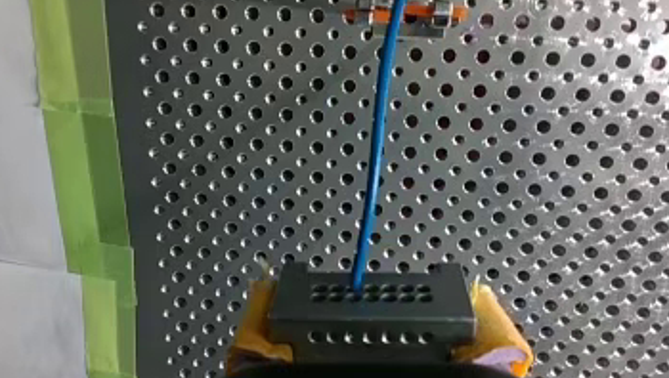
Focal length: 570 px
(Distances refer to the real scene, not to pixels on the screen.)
[request] Between the point at (245, 69) and the point at (194, 130), what's the distance?
[reply] ~5.4cm
[request] Find the depth of the point at (194, 130).
[reply] ~38.5cm
[request] What is the true 3D distance from the point at (73, 258) to the point at (507, 21)?
[reply] ~33.7cm
[request] How far would I have to move to get from the point at (547, 20) to the point at (557, 86) in a straight line?
[reply] ~3.9cm
[request] Find the depth of the point at (507, 21).
[reply] ~33.7cm
[request] Work out how far the point at (547, 20) is from the camera's viewpoint.
[reply] ~33.3cm
